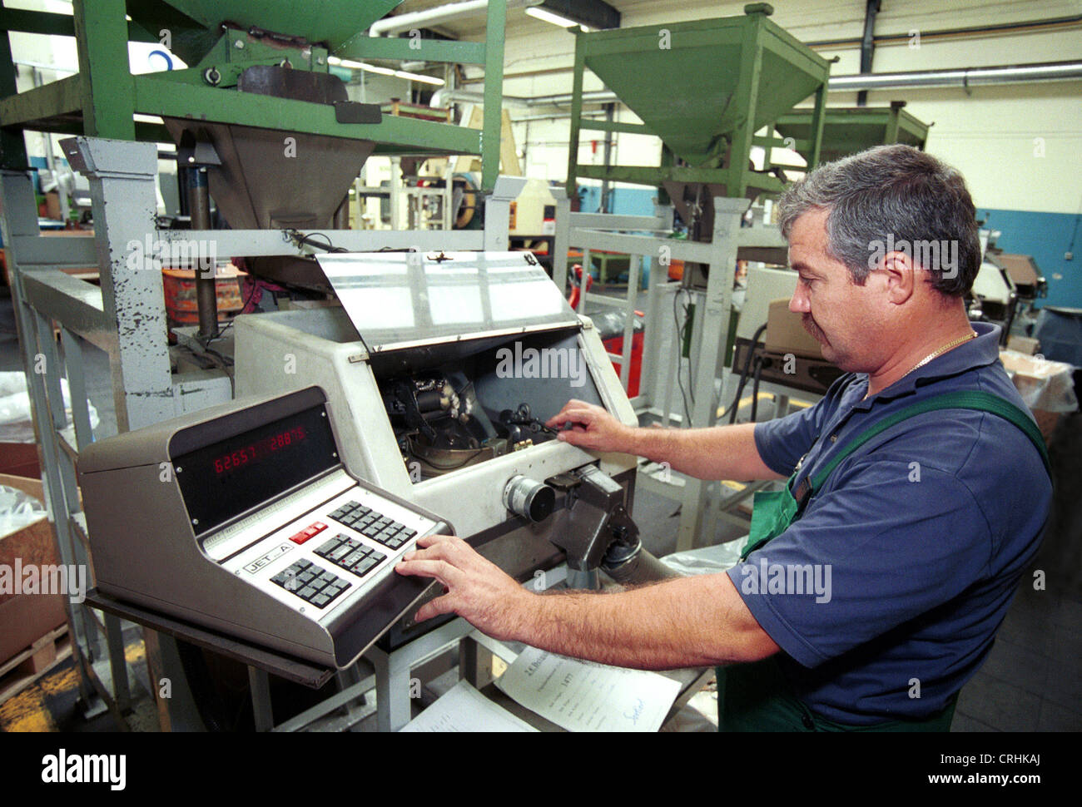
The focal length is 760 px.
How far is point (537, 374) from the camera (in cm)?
125.8
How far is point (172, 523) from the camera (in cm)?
74.9
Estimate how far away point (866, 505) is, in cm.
77.0
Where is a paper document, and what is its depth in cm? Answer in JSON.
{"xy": [588, 692], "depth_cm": 102.0}
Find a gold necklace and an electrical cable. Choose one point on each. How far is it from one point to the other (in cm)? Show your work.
Gold necklace: pixel (935, 355), depth ≈ 86.1 cm
Electrical cable: pixel (680, 356), depth ≈ 254.9 cm
Offset in the image plane ≈ 10.6 cm
Depth offset = 254.9 - 86.1 = 168.8 cm
Total distance = sqrt(offset in the image plane^2 + depth offset^2) = sqrt(10.6^2 + 168.8^2) = 169.1 cm
